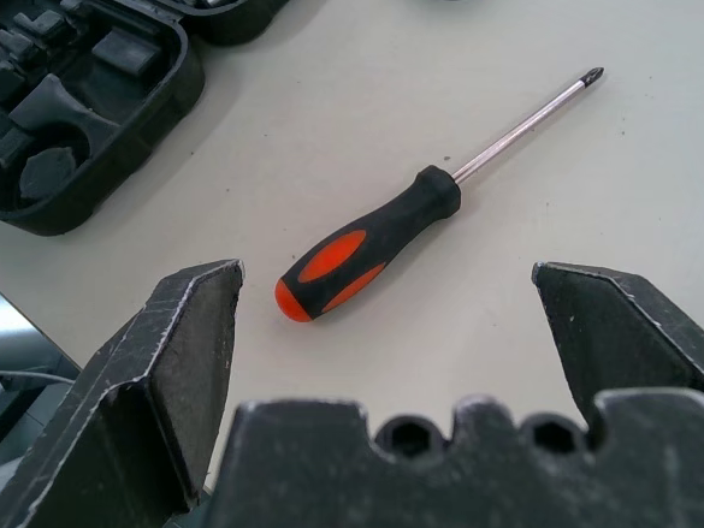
Question: What depth does the camera see pixel (59, 113) at?
[A] 4.9 inches
[B] 10.3 inches
Answer: [B] 10.3 inches

Question: Please report the distance between the lens and pixel (3, 264).
[A] 5.1 inches
[B] 10.1 inches
Answer: [B] 10.1 inches

Question: How much distance separates the camera from pixel (690, 327)?
[A] 1.5 inches
[B] 2.6 inches
[C] 0.9 inches
[D] 4.3 inches
Answer: [B] 2.6 inches

Question: Does pixel (307, 65) fall at a range of less than 7 inches from the camera?
[A] Yes
[B] No
Answer: [B] No

